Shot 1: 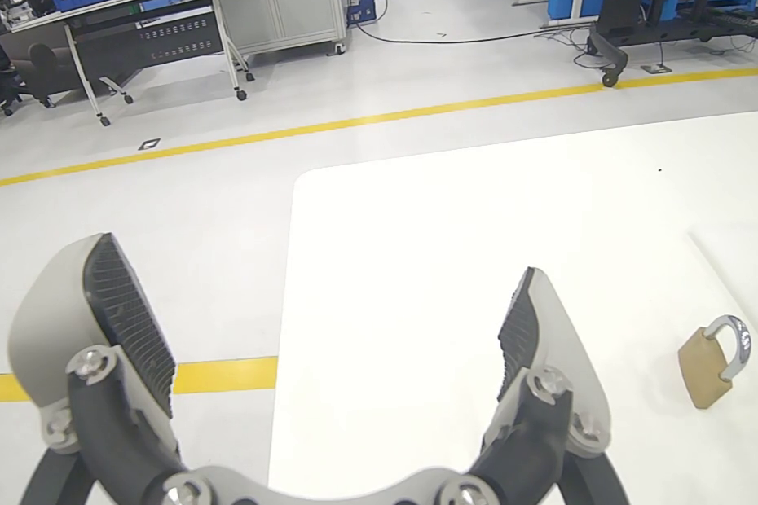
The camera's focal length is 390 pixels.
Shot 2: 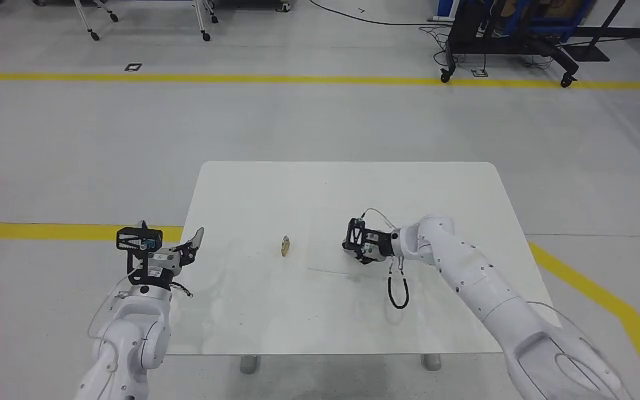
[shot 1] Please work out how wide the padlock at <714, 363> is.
About 38 mm.

